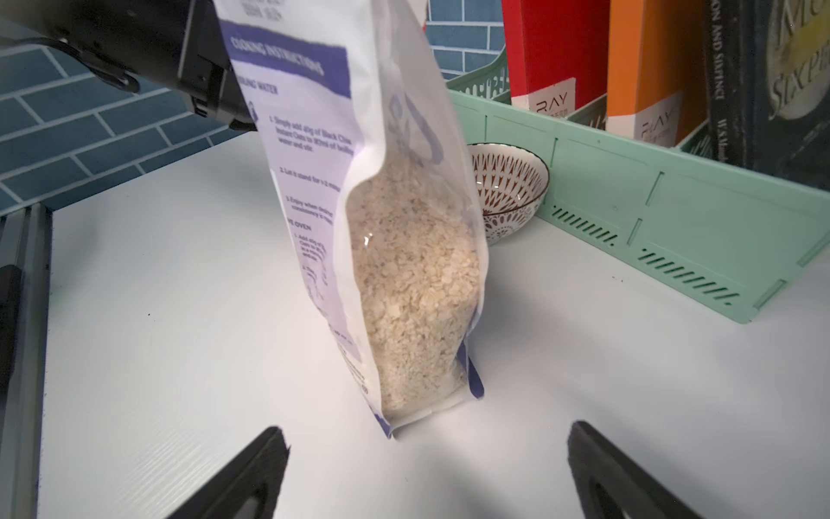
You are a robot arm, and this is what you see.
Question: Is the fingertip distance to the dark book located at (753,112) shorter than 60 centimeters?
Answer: yes

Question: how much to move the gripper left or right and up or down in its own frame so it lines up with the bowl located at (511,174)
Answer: 3.6 inches to the right, then 1.4 inches up.

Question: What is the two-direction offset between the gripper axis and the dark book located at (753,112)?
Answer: 7.5 inches to the right, then 3.5 inches up.

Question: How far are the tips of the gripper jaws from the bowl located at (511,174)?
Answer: Approximately 10.4 inches.

